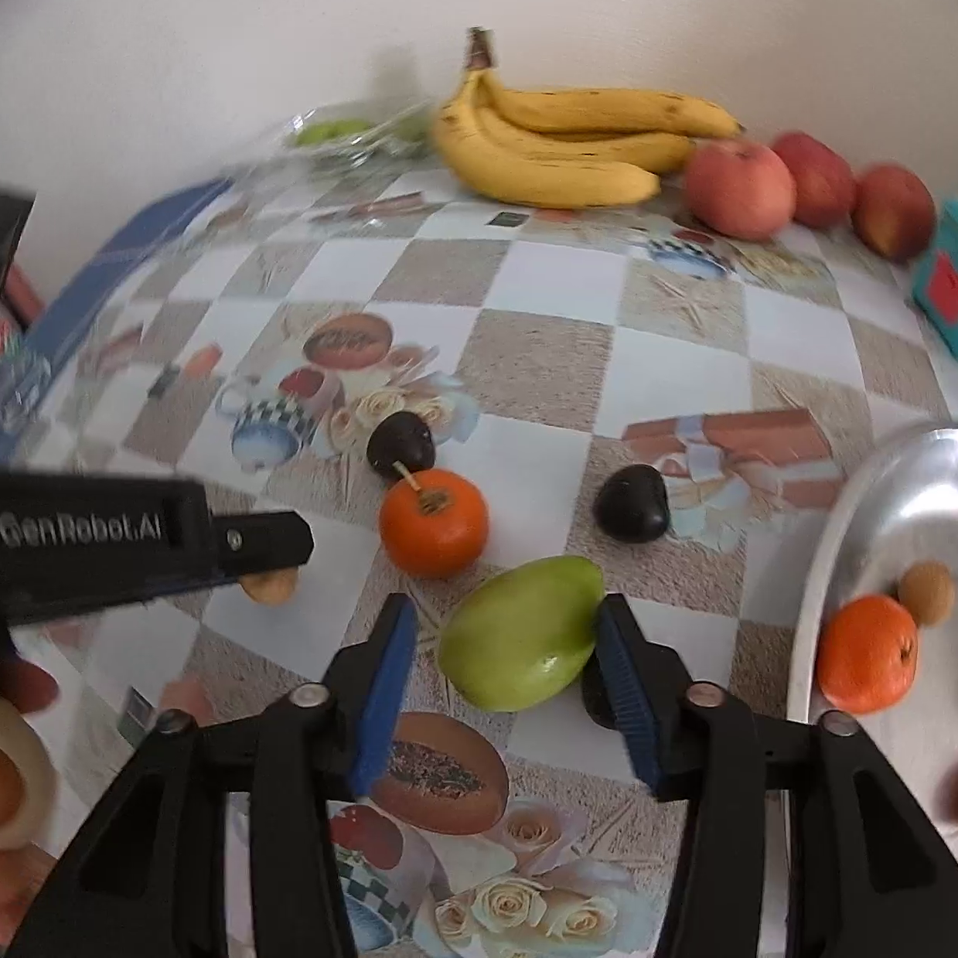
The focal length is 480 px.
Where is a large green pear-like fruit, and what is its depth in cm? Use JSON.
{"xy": [519, 638], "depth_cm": 11.4}
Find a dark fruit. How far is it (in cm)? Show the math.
Position in the image: (630, 506)
Endpoints: (624, 468), (636, 542)
Size in pixels = sqrt((636 - 624)**2 + (542 - 468)**2) = 75 px
True size ~ 2.5 cm
Depth = focal length * true size / size in pixels = 480 * 2.5 / 75 = 16.0 cm
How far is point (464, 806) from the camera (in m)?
0.125
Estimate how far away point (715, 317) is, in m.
0.210
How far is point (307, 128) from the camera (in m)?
0.360
